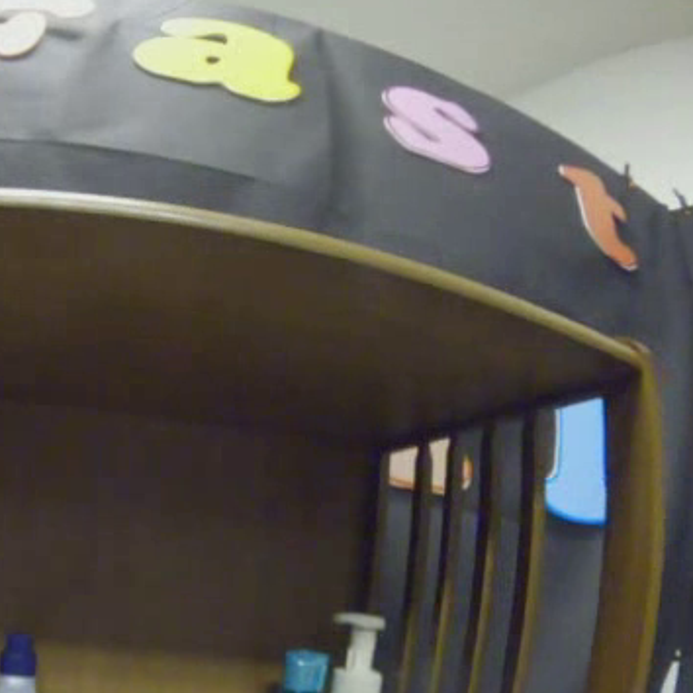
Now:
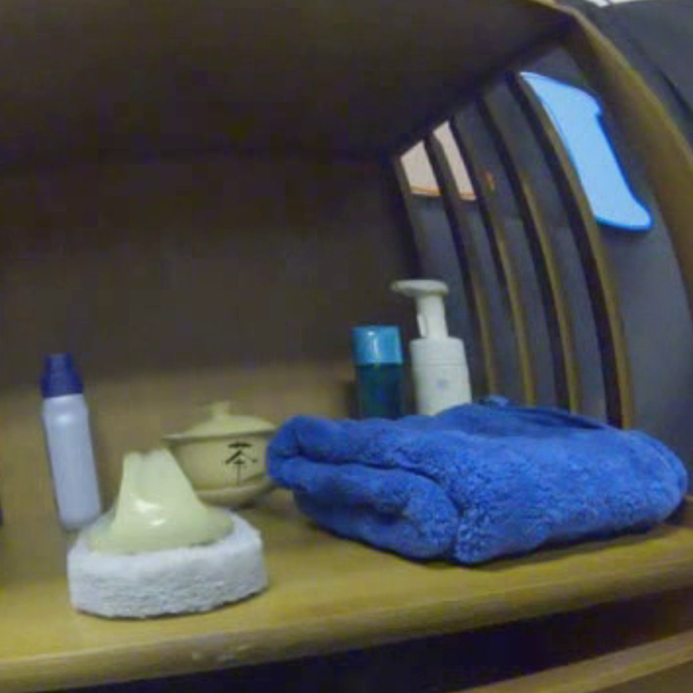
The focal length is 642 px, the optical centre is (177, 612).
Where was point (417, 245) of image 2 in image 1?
[375, 554]
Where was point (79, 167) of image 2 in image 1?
[91, 413]
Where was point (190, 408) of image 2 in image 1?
[127, 688]
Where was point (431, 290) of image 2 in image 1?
[368, 626]
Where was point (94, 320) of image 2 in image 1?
[62, 580]
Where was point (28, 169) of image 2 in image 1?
[44, 404]
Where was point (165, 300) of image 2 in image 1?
[130, 574]
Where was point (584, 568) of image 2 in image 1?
out of view
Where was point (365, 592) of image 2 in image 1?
out of view
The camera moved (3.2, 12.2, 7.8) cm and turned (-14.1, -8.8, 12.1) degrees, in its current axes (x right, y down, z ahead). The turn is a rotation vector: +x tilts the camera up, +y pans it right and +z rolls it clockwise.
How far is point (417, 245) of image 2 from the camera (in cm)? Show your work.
Match in image 1: (375, 554)
Lens distortion: too large to triangulate
Depth ≈ 44.3 cm
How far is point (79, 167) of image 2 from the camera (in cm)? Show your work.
Match in image 1: (91, 413)
Lens distortion: too large to triangulate
Depth ≈ 43.1 cm
